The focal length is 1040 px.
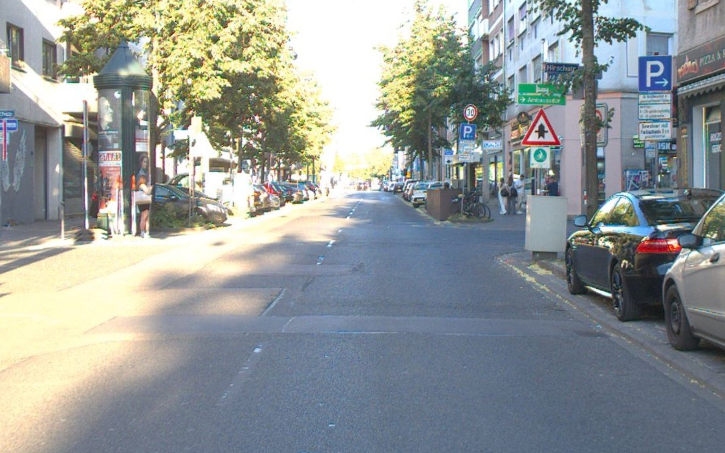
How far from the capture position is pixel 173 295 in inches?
572

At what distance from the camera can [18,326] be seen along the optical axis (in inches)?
463

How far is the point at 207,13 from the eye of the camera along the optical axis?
31490 mm

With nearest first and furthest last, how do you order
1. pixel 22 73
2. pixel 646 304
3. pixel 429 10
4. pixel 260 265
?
1. pixel 646 304
2. pixel 260 265
3. pixel 22 73
4. pixel 429 10

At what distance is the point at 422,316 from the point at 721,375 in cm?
428

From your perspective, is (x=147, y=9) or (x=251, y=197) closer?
(x=147, y=9)

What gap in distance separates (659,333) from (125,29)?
1057 inches

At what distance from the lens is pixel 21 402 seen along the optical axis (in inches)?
297

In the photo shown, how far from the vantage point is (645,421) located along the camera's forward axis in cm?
698

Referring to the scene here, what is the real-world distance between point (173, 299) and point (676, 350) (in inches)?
273

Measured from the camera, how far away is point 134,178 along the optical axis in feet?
89.6

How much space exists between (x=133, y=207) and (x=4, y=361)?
18.3m

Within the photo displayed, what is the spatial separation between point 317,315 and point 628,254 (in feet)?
12.0

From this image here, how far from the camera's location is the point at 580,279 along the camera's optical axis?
47.6 ft

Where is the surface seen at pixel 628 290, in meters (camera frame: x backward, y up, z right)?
(-11.61, -0.68, 2.97)

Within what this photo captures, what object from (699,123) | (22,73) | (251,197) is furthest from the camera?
(251,197)

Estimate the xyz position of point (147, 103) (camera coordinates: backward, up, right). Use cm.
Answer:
(-3067, 342, -628)

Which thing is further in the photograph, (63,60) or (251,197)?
(251,197)

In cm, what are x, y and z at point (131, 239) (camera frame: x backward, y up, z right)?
(-2716, -31, -594)

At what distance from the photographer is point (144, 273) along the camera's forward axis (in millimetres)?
18378

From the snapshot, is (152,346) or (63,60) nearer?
(152,346)

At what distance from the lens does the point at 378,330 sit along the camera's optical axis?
11006 mm

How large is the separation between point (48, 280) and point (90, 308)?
14.0ft
